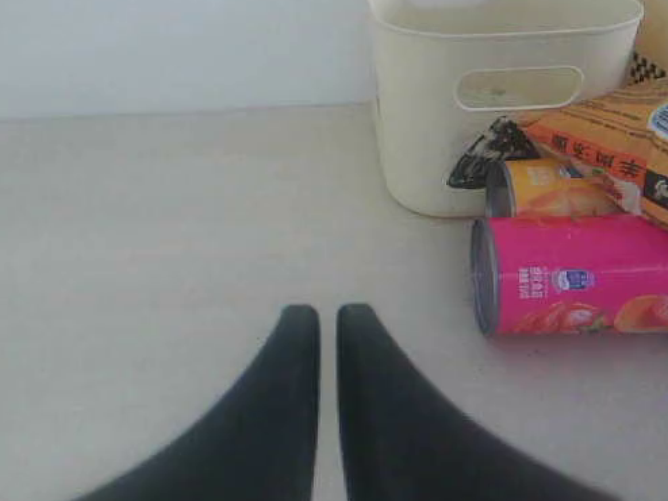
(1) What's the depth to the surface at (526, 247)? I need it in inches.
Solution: 13.8
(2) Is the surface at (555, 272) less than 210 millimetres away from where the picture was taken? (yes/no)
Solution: no
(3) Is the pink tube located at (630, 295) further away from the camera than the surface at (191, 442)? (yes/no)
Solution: yes
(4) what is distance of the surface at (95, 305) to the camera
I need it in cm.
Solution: 42.5
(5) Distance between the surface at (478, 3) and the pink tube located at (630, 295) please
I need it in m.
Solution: 0.374
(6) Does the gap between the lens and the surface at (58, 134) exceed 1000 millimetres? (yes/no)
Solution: no
